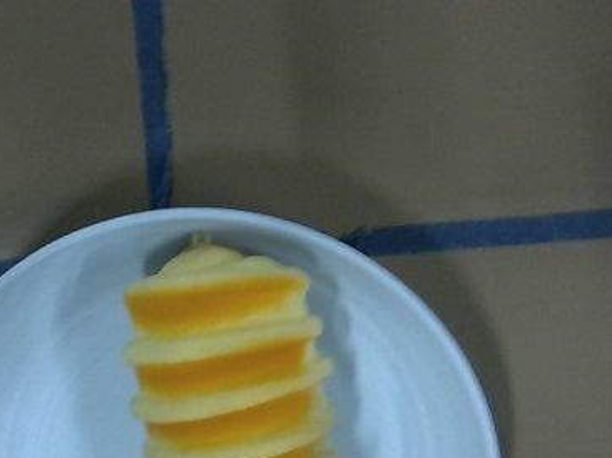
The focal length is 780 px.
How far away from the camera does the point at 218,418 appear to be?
22.9 centimetres

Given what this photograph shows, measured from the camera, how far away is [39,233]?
0.27m

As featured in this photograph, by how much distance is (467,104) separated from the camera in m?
0.27

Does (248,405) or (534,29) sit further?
(534,29)

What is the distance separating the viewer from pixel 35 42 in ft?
0.84

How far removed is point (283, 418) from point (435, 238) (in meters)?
0.08

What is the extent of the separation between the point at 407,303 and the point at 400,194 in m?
0.04

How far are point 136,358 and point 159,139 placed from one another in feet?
0.25

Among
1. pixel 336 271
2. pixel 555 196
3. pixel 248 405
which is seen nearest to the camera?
pixel 248 405

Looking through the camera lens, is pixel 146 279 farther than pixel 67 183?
No

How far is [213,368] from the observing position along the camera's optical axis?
0.23m

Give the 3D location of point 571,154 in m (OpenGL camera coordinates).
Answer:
(0.088, 0.024, -0.269)

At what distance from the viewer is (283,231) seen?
0.786ft

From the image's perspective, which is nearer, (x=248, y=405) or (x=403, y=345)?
(x=248, y=405)

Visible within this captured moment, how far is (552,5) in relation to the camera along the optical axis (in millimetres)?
262

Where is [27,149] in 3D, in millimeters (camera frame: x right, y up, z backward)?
(-95, 27, -261)

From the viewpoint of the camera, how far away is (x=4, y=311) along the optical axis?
9.64 inches

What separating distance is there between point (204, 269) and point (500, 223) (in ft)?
0.34

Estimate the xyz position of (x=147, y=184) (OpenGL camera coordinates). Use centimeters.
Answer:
(-5.4, 1.5, -26.5)

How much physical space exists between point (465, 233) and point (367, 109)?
0.177 feet

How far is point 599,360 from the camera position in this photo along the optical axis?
28.0cm

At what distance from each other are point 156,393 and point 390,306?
79mm

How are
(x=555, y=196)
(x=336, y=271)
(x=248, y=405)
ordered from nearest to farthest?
(x=248, y=405), (x=336, y=271), (x=555, y=196)
